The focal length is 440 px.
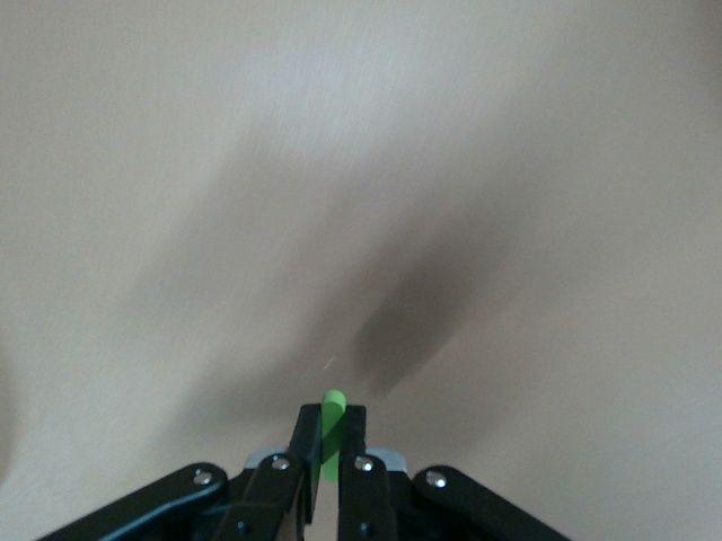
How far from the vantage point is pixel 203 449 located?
0.621 feet

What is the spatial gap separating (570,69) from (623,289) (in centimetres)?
9.0

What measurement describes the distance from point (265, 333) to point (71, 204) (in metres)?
0.09

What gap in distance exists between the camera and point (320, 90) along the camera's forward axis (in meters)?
0.16

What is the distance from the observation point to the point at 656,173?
0.17m

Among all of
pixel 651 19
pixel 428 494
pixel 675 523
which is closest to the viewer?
pixel 428 494

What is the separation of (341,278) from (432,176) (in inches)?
2.12

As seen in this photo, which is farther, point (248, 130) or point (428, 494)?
point (248, 130)

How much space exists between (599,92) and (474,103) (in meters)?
0.05

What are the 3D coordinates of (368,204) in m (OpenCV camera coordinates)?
(0.002, -0.026, 0.170)

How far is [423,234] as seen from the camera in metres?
0.17

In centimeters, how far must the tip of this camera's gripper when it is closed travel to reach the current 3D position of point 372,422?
3.0

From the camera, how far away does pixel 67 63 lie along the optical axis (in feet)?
0.51

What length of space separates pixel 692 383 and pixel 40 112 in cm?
28.7

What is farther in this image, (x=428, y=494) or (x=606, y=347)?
(x=606, y=347)

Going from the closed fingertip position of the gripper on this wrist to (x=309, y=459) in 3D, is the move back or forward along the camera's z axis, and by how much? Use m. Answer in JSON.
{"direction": "back", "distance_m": 0.037}

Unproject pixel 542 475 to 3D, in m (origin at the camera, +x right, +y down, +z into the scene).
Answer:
(0.081, 0.092, 0.197)

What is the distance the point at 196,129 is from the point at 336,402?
4.46 inches

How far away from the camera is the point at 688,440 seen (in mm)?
195

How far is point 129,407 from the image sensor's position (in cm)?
18.4

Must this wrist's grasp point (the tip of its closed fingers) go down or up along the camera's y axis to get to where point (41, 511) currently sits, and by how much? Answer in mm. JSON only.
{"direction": "down", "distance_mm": 47}

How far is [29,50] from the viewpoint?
0.510ft

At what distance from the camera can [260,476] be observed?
11.3 cm

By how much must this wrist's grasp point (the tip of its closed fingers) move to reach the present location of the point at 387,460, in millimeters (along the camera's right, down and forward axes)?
(20, 12, 2)

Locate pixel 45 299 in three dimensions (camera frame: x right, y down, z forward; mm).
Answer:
(-128, 11, 174)

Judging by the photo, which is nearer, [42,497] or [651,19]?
[651,19]

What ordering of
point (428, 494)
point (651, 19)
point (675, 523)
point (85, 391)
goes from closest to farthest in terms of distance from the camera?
point (428, 494), point (651, 19), point (85, 391), point (675, 523)
